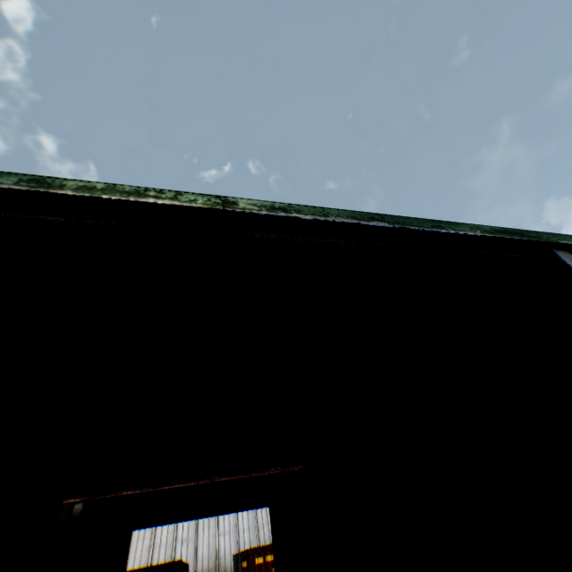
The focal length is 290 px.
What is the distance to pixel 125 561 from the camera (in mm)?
4836

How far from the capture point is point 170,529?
20.5 m

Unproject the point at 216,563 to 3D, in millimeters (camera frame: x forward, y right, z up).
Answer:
(19406, -4700, -18830)

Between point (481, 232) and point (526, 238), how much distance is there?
0.21 metres

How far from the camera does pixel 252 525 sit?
70.5 feet

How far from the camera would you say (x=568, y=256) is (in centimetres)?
110

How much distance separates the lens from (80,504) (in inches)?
113

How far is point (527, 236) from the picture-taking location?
3.53 feet

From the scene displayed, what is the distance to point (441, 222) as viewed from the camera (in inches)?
39.2

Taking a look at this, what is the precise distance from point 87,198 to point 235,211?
1.17 feet

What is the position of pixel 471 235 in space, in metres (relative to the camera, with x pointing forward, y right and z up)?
(1.01, 0.65, 0.18)

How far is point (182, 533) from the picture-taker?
20.4 meters

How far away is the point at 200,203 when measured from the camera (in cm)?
76

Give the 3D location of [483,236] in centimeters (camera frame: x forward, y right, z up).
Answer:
(100, 69, 17)
